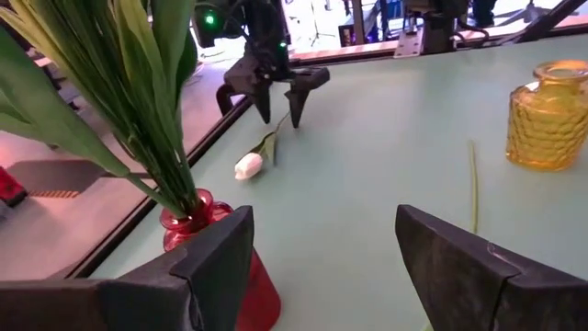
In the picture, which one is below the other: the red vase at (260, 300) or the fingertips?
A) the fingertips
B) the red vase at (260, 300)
B
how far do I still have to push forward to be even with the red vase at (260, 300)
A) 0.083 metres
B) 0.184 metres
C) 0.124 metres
A
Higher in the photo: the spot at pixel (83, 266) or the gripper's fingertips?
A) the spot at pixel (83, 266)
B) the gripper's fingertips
B
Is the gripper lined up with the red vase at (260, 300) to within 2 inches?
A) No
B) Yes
A
